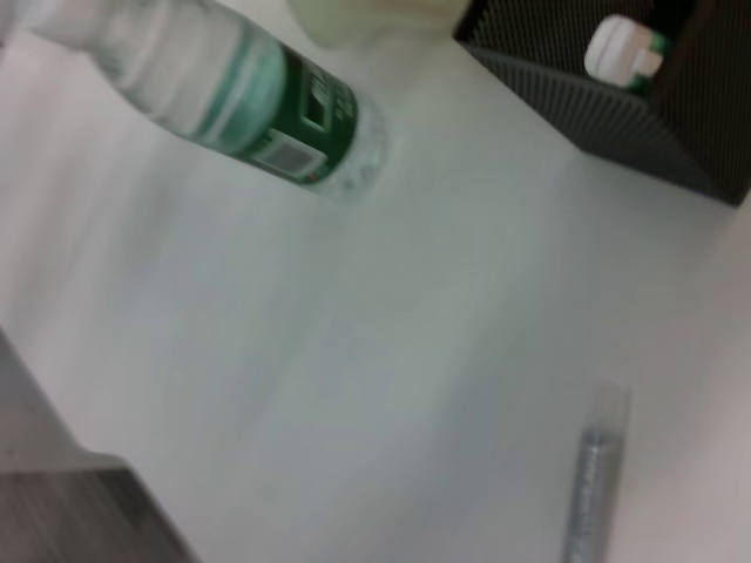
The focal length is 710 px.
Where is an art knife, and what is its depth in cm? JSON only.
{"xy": [589, 481], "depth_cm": 27.8}
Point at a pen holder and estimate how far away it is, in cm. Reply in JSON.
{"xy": [669, 119], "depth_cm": 20.3}
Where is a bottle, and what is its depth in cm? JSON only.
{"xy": [241, 88], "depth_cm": 30.4}
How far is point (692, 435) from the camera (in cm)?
26.4
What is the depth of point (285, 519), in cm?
37.0
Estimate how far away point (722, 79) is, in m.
0.212
